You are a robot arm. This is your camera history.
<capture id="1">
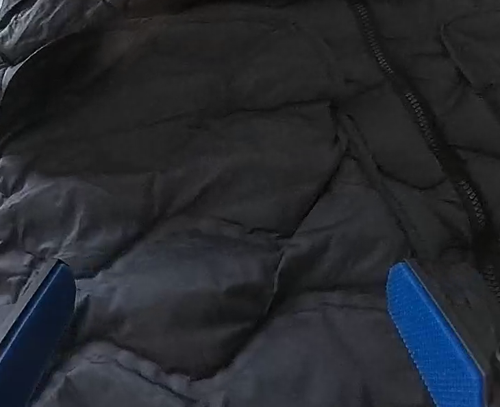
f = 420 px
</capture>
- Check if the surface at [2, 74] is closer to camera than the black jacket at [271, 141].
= nope
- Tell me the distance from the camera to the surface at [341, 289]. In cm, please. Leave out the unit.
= 17.6
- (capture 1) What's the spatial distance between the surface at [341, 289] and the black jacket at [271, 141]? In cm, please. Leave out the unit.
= 9.3
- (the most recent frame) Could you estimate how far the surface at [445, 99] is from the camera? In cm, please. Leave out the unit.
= 26.0
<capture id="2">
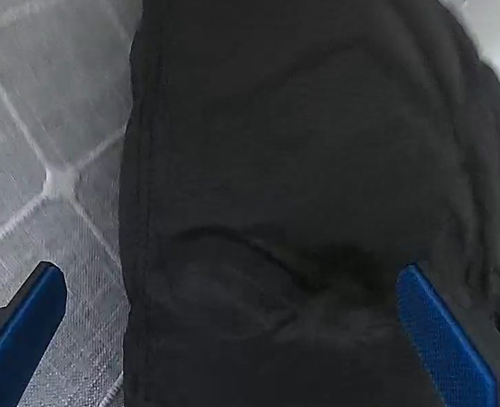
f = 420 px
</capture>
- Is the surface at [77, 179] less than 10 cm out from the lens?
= nope
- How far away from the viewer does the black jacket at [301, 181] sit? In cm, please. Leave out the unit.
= 12.0
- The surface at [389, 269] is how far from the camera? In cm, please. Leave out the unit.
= 12.1
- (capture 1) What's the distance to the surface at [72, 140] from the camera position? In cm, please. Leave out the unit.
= 23.1
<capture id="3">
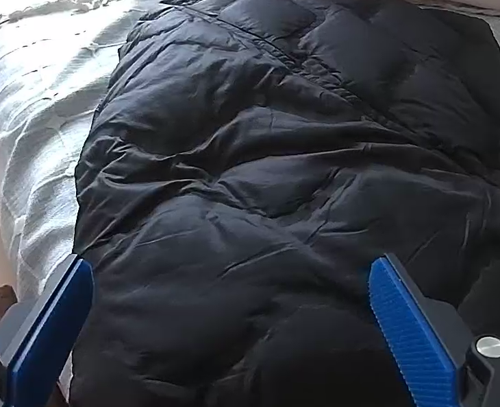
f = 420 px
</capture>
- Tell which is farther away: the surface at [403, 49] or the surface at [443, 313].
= surface at [403, 49]
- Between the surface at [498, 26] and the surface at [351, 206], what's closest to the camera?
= surface at [351, 206]
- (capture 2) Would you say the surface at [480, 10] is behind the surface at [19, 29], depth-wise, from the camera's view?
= yep
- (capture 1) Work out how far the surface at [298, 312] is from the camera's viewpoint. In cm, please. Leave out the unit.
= 17.1
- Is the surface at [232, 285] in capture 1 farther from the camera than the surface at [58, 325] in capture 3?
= yep
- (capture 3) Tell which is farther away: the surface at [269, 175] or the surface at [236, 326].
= surface at [269, 175]
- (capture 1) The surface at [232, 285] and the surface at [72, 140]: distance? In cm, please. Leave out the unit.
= 13.1
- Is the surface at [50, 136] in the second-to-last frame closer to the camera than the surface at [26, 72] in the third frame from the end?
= yep
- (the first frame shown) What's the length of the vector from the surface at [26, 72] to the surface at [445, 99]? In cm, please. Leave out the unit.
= 27.4
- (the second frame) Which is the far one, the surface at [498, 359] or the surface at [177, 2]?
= surface at [177, 2]
